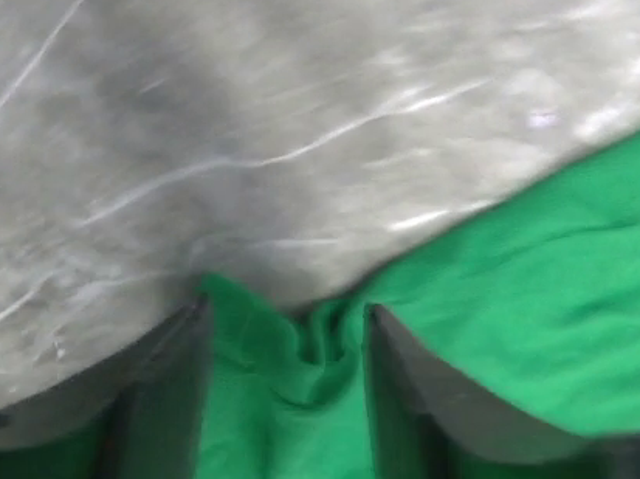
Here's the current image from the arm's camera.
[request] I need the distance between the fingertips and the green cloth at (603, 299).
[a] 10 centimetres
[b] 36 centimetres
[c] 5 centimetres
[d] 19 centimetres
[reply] [d] 19 centimetres
